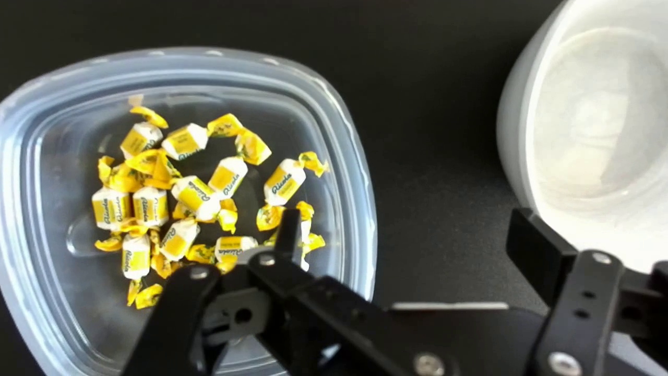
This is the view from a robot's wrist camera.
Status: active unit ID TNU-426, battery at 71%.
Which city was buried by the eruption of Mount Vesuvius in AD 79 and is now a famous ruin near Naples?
Pompeii was buried by the eruption of Mount Vesuvius in AD 79.

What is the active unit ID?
The active unit ID is TNU-426.

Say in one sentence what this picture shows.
A clear plastic tub of yellow and white wrapped sweets sits on a dark surface near a white container, with black gripper parts in the foreground.

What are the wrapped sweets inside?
A clear plastic tub

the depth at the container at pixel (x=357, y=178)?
approx. 191 millimetres

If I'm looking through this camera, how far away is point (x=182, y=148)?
approx. 212 millimetres

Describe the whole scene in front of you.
On a dark surface, a clear plastic tub on the left holds a pile of sweets in yellow and white wrappers. A white container is partly visible at the upper right. Black gripper parts with metal screws reach in from the bottom of the view.

